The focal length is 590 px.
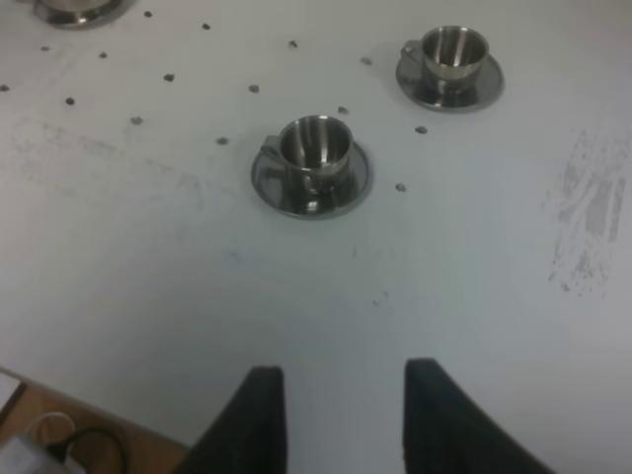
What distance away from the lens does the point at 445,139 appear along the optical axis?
0.502 meters

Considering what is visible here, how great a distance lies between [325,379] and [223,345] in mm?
71

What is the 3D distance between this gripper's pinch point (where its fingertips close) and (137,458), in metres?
0.270

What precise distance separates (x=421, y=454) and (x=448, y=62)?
1.580 feet

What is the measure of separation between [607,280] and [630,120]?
6.82 inches

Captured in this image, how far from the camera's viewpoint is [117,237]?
17.67 inches

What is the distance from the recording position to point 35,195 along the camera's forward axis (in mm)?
477

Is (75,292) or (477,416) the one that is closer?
(477,416)

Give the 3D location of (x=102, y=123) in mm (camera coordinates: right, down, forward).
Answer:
(-186, -103, 526)

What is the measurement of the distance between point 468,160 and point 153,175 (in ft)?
0.843

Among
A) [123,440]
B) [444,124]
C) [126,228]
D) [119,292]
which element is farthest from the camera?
[444,124]

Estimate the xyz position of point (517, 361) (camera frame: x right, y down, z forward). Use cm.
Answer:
(12.9, 7.6, 37.8)

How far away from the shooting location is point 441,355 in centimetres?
38.2

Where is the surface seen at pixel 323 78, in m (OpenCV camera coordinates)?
(0.009, -0.152, 0.556)

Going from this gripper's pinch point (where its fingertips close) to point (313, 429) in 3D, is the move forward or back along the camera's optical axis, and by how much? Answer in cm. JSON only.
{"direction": "forward", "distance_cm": 23.6}

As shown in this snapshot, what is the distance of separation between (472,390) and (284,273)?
148 millimetres

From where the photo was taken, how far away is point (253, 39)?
1.956 ft

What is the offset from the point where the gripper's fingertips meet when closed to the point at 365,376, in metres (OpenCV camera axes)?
(0.028, 0.054, 0.255)

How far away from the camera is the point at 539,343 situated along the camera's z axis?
385 mm

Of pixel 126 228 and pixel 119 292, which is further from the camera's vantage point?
pixel 126 228

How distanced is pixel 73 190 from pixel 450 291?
30.4cm

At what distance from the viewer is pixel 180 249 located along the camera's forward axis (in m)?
0.440

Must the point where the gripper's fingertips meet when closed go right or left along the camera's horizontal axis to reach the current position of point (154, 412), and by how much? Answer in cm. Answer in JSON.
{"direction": "left", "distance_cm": 10.2}

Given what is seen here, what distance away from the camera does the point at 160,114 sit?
1.744 feet

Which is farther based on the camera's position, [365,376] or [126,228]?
[126,228]

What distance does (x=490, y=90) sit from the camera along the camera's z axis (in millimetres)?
530

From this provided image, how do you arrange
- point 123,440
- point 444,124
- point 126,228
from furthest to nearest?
point 444,124, point 126,228, point 123,440
